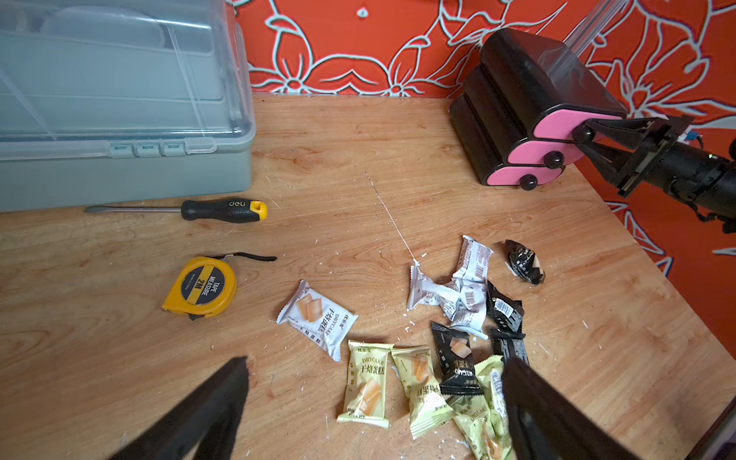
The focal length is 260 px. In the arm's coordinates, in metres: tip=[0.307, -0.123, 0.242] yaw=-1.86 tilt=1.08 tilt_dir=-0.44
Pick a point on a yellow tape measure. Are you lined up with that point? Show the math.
Yellow tape measure: at (200, 296)
Going straight down, the gripper lands at: (314, 393)
Gap right in the picture ≈ -0.132 m
Gap up in the picture ≈ 0.081 m
Picture right, in the arm's axes = (cos(yaw), sin(yaw)) = (cos(-1.86), sin(-1.86)) = (-0.285, -0.958)
Picture up, in the arm's axes = (-sin(yaw), cos(yaw)) = (0.958, -0.285)
Move = gap right * picture right + gap up * picture up = -0.132 * (-0.285, -0.958) + 0.081 * (0.958, -0.285) = (0.115, 0.103) m
New position = tip + move = (0.307, -0.123) + (0.115, 0.103) = (0.422, -0.020) m
Distance to move = sqrt(0.115^2 + 0.103^2) = 0.154 m
Lined up (within 0.02 m)? 0.154 >= 0.02, so no
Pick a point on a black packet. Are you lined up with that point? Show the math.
Black packet: at (450, 340)
Going straight down, the gripper lands at: (314, 393)
Gap right in the picture ≈ 0.164 m
Gap up in the picture ≈ 0.054 m
Picture right, in the arm's axes = (cos(yaw), sin(yaw)) = (cos(-1.86), sin(-1.86)) = (-0.285, -0.958)
Picture up, in the arm's axes = (-sin(yaw), cos(yaw)) = (0.958, -0.285)
Move = gap right * picture right + gap up * picture up = 0.164 * (-0.285, -0.958) + 0.054 * (0.958, -0.285) = (0.005, -0.173) m
New position = tip + move = (0.307, -0.123) + (0.005, -0.173) = (0.312, -0.296) m
Distance to move = sqrt(0.005^2 + (-0.173)^2) = 0.173 m
Lined up (within 0.02 m)? 0.173 >= 0.02, so no
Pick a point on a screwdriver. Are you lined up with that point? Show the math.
Screwdriver: at (234, 209)
Going straight down, the gripper lands at: (314, 393)
Gap right in the picture ≈ -0.126 m
Gap up in the picture ≈ 0.184 m
Picture right, in the arm's axes = (cos(yaw), sin(yaw)) = (cos(-1.86), sin(-1.86)) = (-0.285, -0.958)
Picture up, in the arm's axes = (-sin(yaw), cos(yaw)) = (0.958, -0.285)
Move = gap right * picture right + gap up * picture up = -0.126 * (-0.285, -0.958) + 0.184 * (0.958, -0.285) = (0.212, 0.068) m
New position = tip + move = (0.307, -0.123) + (0.212, 0.068) = (0.519, -0.055) m
Distance to move = sqrt(0.212^2 + 0.068^2) = 0.223 m
Lined up (within 0.02 m)? 0.223 >= 0.02, so no
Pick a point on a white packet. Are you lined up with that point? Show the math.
White packet: at (308, 305)
Going straight down, the gripper lands at: (314, 393)
Gap right in the picture ≈ -0.019 m
Gap up in the picture ≈ 0.081 m
Picture right, in the arm's axes = (cos(yaw), sin(yaw)) = (cos(-1.86), sin(-1.86)) = (-0.285, -0.958)
Picture up, in the arm's axes = (-sin(yaw), cos(yaw)) = (0.958, -0.285)
Move = gap right * picture right + gap up * picture up = -0.019 * (-0.285, -0.958) + 0.081 * (0.958, -0.285) = (0.083, -0.005) m
New position = tip + move = (0.307, -0.123) + (0.083, -0.005) = (0.390, -0.128) m
Distance to move = sqrt(0.083^2 + (-0.005)^2) = 0.083 m
Lined up (within 0.02 m)? 0.083 >= 0.02, so no
